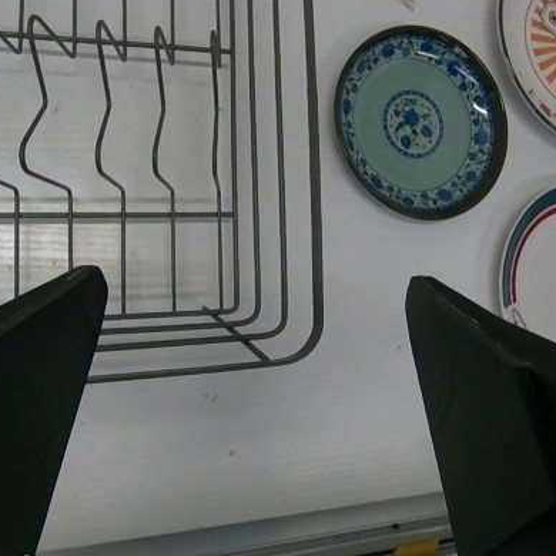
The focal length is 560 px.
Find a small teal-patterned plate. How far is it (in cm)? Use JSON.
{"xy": [419, 107], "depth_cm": 43.7}
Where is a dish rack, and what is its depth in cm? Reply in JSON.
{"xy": [67, 57], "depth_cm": 36.2}
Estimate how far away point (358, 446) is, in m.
0.398
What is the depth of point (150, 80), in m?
0.378
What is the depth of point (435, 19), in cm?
45.5
